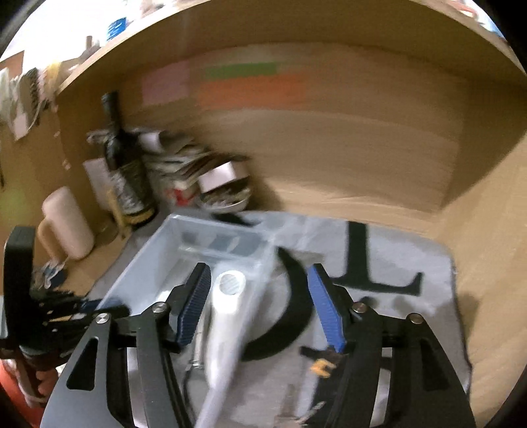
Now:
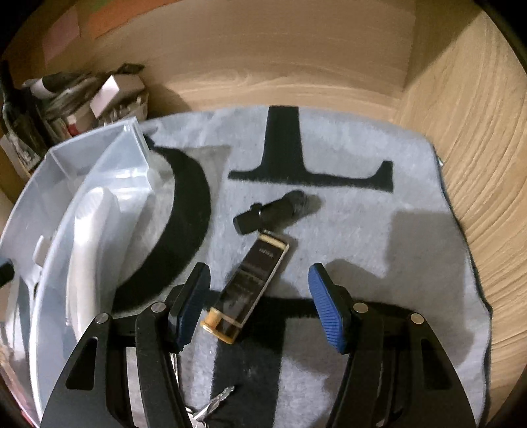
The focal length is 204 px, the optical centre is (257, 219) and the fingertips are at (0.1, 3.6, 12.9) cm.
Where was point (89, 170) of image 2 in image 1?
[209, 246]
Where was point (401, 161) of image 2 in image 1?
[429, 272]
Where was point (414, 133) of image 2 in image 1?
[442, 248]
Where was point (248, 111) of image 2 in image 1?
[334, 224]
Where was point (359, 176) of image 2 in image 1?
[401, 285]
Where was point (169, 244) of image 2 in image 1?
[288, 321]
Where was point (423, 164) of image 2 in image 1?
[442, 273]
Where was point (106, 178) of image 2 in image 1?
[231, 260]
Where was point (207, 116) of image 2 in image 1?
[301, 220]
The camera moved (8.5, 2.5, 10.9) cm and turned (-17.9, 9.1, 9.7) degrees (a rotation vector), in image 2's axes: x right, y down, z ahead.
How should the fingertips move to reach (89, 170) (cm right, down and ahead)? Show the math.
In image 1: (209, 246)
Lens distortion: too large to triangulate
Estimated depth ≈ 18.0 cm
Right of the camera ≈ -20.6 cm
Down from the camera ≈ -6.0 cm
Offset = (right, down, depth) − fingertips = (-20.6, -6.0, 18.0) − (0.1, 3.6, 12.9) = (-20.7, -9.6, 5.1) cm
Would closing now pinch that exact spot? no
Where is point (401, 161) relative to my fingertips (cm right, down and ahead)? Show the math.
In image 1: (429, 272)
Lens distortion: too large to triangulate
Estimated depth ≈ 18.6 cm
Right of the camera ≈ 16.7 cm
Down from the camera ≈ -6.7 cm
Offset = (right, down, depth) − fingertips = (16.7, -6.7, 18.6) − (0.1, 3.6, 12.9) = (16.6, -10.3, 5.7) cm
Would closing now pinch that exact spot? no
